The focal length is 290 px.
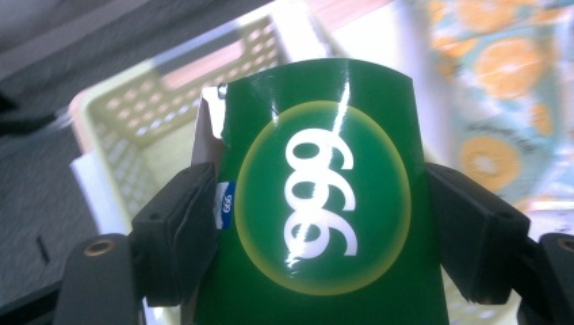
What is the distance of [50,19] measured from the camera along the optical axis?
1247mm

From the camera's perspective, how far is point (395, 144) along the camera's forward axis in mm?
83

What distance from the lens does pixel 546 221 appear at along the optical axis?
0.27 metres

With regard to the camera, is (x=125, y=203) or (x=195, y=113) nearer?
(x=125, y=203)

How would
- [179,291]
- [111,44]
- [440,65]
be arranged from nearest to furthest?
[179,291], [440,65], [111,44]

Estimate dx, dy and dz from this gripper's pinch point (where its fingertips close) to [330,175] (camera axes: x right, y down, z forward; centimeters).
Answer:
(0.2, -0.4, -3.6)

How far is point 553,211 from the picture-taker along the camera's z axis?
0.27 m

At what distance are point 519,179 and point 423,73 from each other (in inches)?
5.69

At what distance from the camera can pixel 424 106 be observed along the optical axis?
0.32 meters

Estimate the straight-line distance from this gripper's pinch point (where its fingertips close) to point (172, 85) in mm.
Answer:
203

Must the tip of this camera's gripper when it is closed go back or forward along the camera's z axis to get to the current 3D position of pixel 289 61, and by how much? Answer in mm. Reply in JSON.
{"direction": "forward", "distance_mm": 117}

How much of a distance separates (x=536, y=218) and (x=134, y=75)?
0.38 metres

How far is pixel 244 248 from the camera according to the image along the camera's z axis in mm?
78

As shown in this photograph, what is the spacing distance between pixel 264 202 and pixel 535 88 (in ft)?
1.21

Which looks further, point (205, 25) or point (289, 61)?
point (205, 25)

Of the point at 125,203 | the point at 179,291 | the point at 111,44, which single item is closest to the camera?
the point at 179,291

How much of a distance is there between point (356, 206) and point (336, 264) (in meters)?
0.02

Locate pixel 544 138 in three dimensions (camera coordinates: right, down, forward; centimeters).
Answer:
(25.8, -2.4, 29.2)

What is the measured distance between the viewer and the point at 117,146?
244 millimetres

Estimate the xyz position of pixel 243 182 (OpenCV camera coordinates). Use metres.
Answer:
(-0.012, 0.005, 0.082)

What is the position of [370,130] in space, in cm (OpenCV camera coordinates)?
(2.3, -0.9, 8.2)

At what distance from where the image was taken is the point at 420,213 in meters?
0.08

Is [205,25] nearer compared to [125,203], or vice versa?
[125,203]

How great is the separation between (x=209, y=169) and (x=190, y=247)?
2.4cm

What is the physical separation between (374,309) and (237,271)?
0.04 metres

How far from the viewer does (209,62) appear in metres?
0.27

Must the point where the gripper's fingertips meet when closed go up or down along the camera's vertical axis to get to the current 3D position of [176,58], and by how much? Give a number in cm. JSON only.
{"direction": "up", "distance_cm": 9.4}
